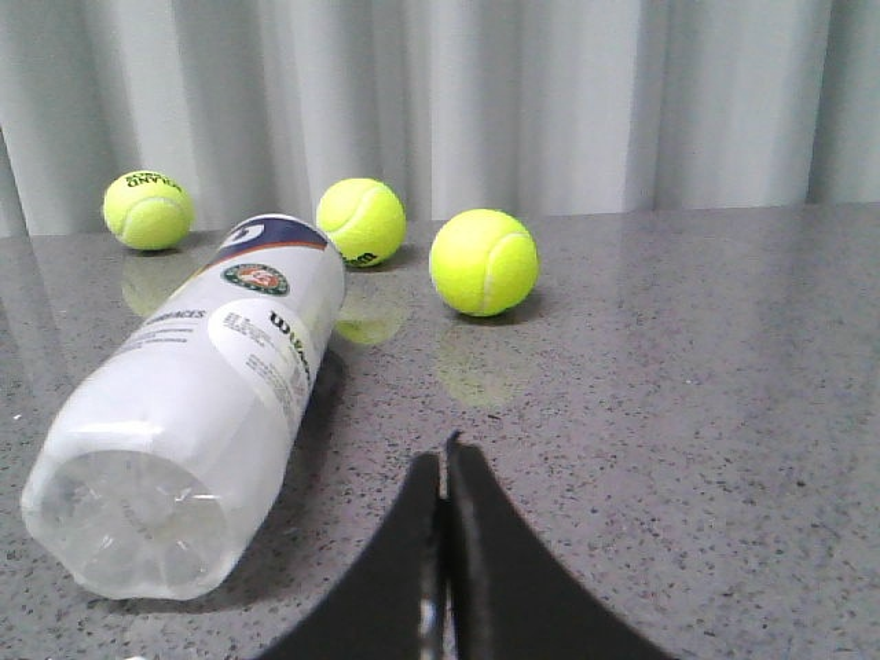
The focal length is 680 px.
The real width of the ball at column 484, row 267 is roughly 7 centimeters.
